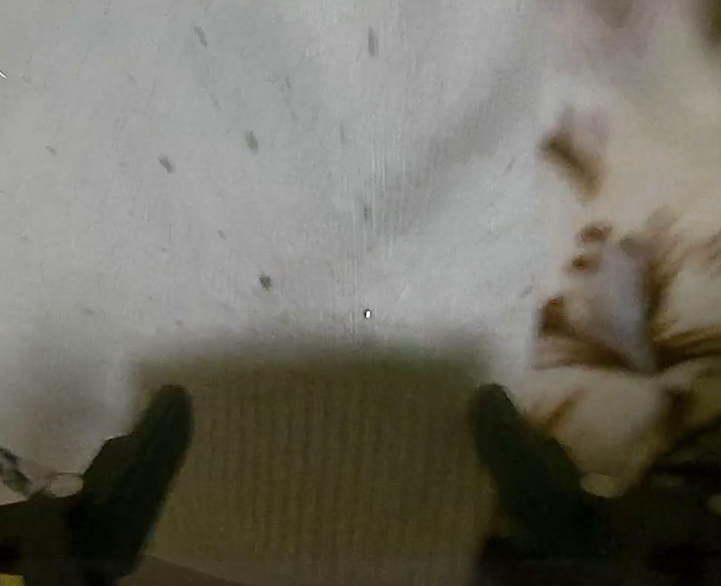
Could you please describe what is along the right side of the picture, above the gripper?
Cream material with brown markings
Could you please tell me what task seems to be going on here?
Probably handling fabric
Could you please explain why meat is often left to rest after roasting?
Resting lets the juices settle back through the meat, so less is lost when it is sliced.
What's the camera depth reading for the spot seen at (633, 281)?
About 5.4 in
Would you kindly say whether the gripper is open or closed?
The gripper is open, with its two fingers spread apart.
